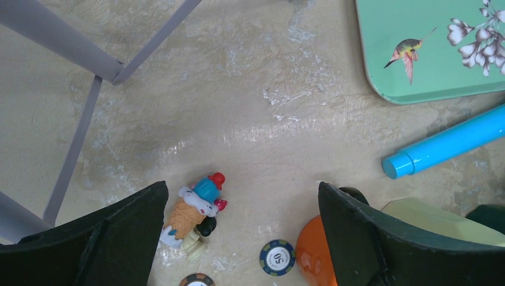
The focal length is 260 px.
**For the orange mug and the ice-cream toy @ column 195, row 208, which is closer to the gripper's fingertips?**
The ice-cream toy.

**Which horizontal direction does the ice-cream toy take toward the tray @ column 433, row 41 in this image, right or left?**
Right.

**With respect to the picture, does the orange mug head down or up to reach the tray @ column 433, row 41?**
Up.

